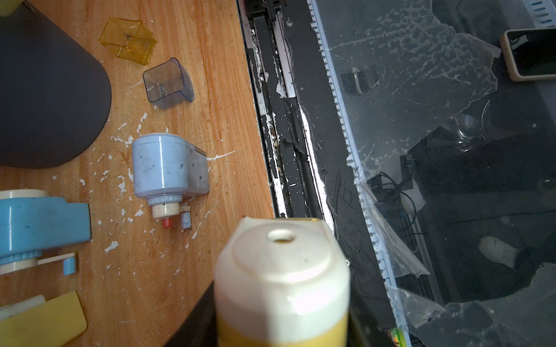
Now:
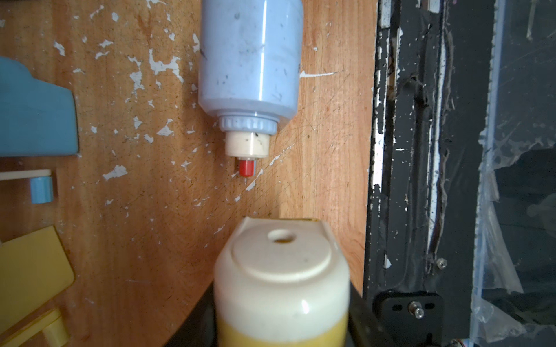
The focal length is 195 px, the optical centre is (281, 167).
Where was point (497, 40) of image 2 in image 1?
[338, 100]
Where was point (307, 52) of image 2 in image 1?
[217, 143]
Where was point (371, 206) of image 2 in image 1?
hidden
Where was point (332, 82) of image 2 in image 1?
[235, 155]
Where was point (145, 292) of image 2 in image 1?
[132, 329]
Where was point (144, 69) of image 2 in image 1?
[125, 180]
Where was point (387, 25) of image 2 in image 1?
[265, 113]
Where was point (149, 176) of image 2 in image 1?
[131, 243]
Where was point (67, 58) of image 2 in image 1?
[86, 186]
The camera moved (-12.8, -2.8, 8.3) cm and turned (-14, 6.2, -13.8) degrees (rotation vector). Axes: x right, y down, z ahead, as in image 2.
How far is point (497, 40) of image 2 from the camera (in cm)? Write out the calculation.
Same point in image 1: (338, 100)
Lens distortion: small, but non-square pixels can throw off triangulation
Depth by eye ≈ 19.2 cm
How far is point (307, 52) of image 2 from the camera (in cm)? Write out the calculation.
Same point in image 1: (217, 143)
Lens distortion: small, but non-square pixels can throw off triangulation
Depth by eye ≈ 17.5 cm
